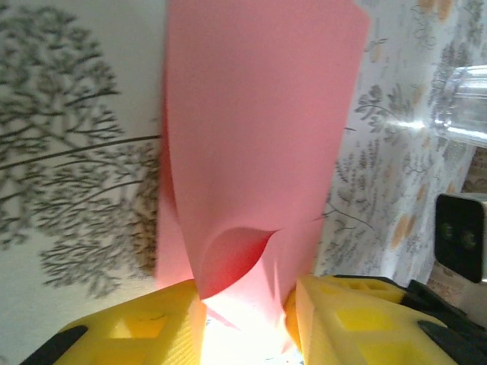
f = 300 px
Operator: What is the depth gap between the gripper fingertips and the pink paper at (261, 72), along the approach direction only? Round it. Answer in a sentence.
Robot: Moving straight along its axis, the tool tip reaches the level of the pink paper after 4 cm.
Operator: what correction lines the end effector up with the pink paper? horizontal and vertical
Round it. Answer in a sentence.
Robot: For the TCP to aim directly at the pink paper, the required in-plane correction is 0 cm to the right and 6 cm up.
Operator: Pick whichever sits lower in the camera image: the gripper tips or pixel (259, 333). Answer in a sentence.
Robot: Pixel (259, 333) is lower in the camera image.
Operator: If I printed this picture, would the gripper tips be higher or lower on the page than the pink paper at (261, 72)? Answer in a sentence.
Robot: In the picture, the gripper tips appear lower than the pink paper at (261, 72).
